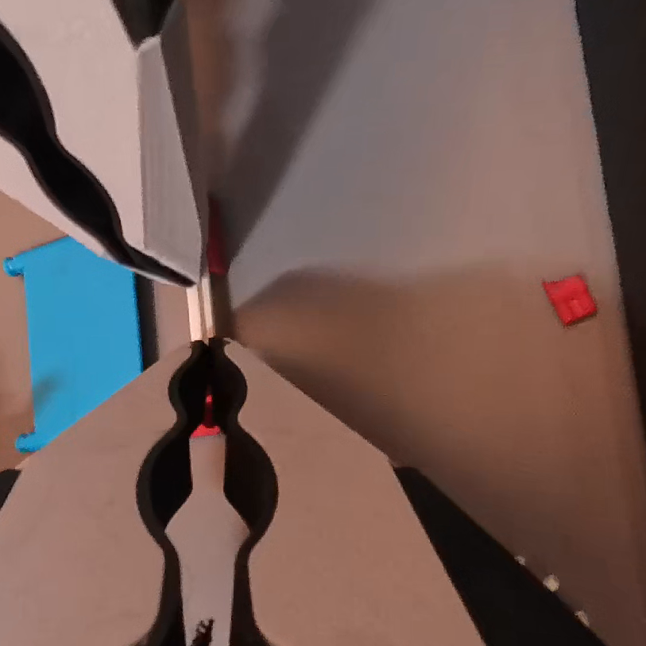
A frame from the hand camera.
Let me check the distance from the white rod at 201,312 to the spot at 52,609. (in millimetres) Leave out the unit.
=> 96
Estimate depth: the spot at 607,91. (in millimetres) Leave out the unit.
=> 136
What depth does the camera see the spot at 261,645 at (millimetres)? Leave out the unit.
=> 65
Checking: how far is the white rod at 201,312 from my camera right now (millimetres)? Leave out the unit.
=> 155
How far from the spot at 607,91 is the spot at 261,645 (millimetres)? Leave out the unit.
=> 118
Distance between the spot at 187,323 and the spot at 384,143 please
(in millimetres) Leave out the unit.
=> 62
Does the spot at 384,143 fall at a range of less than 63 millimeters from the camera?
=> No.
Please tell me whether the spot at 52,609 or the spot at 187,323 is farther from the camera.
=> spot at 187,323
